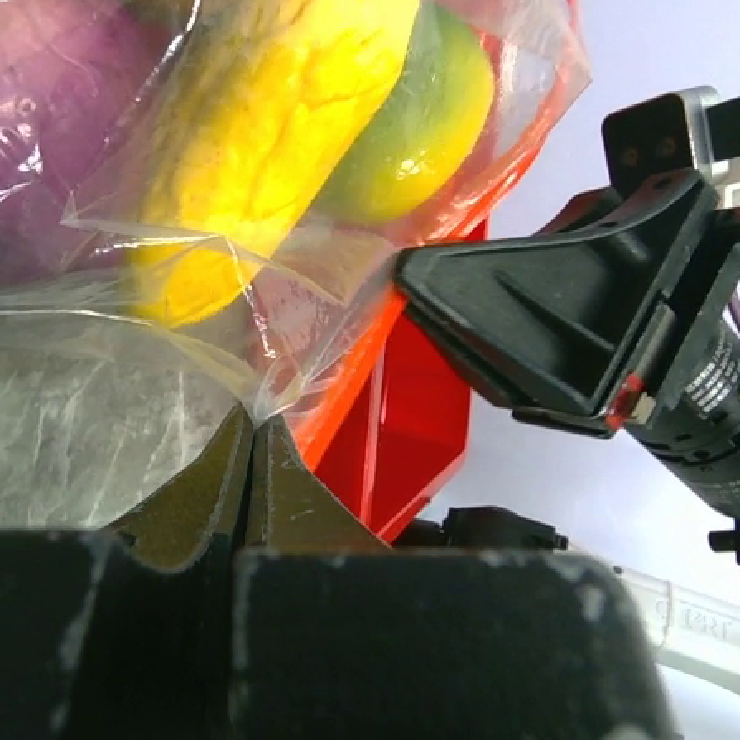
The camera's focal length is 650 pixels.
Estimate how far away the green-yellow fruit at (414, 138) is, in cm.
19.2
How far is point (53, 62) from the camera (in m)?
0.15
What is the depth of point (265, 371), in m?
0.16
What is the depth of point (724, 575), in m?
0.68
